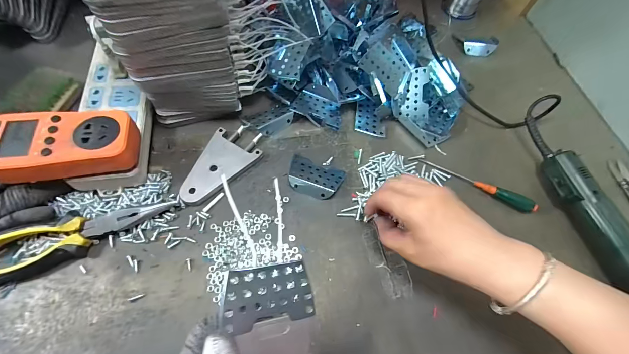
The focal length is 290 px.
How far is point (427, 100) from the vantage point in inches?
16.75

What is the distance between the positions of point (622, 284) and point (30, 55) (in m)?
0.829

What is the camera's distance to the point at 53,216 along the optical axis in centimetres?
30.8

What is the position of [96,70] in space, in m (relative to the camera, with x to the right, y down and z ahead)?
(-0.291, -0.142, 0.381)

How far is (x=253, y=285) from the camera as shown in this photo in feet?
0.681

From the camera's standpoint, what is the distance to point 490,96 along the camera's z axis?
0.471 metres

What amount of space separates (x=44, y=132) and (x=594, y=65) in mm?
901

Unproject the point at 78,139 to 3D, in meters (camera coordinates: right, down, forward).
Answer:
(-0.237, -0.038, 0.287)

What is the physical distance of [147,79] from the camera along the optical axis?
0.317 metres

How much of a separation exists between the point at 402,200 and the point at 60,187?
1.219 feet

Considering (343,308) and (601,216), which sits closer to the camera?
(343,308)

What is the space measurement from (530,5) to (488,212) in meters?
0.438

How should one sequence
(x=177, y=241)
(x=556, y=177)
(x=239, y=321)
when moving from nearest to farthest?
(x=239, y=321) < (x=177, y=241) < (x=556, y=177)

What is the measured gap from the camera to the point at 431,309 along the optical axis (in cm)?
30.9

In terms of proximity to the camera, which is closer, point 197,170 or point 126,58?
point 126,58

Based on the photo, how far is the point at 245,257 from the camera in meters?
0.310

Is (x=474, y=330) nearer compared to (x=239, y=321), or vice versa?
(x=239, y=321)

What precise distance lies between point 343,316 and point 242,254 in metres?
0.125

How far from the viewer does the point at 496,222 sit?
14.28 inches

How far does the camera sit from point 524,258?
9.24 inches

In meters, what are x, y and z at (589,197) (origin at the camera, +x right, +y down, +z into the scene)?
(0.334, 0.025, 0.347)

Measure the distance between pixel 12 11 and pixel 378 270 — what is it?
1.949 feet

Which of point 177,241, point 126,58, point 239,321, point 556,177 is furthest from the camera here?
point 556,177
